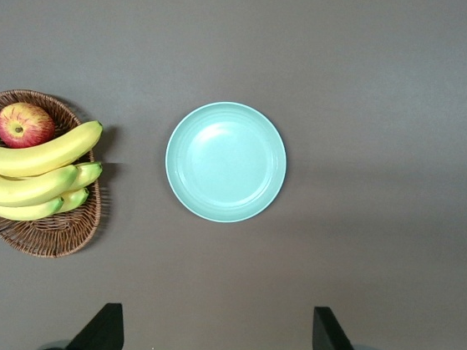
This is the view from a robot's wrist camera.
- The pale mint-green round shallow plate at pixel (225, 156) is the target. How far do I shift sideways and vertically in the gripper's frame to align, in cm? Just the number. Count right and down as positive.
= -1.3, -10.6
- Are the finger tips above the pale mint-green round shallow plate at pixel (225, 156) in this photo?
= no
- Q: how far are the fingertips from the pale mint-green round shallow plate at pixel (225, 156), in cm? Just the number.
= 41.2
